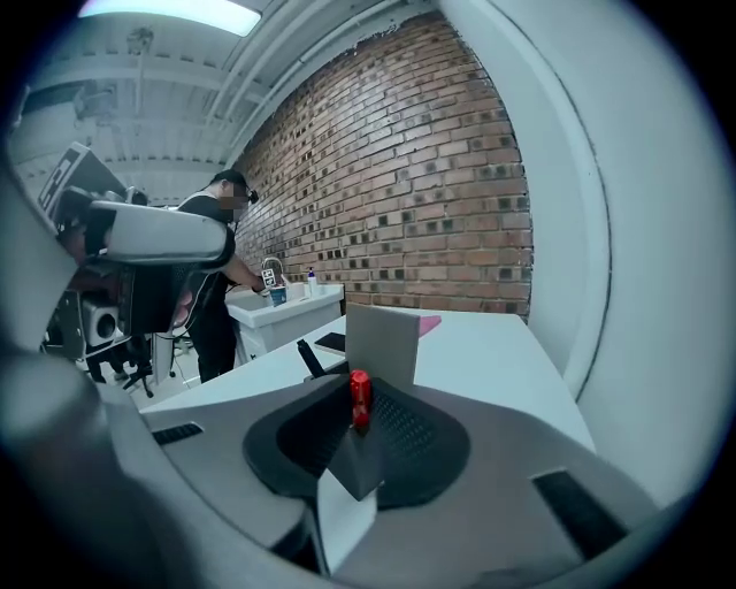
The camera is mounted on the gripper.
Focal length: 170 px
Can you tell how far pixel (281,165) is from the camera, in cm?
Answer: approx. 108.6 cm
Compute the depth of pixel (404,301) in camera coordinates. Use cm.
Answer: approx. 77.0 cm
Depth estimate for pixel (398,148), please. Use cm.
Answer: approx. 62.6 cm
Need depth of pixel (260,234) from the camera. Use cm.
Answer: approx. 140.9 cm
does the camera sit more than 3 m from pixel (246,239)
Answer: no
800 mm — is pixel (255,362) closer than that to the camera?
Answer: yes
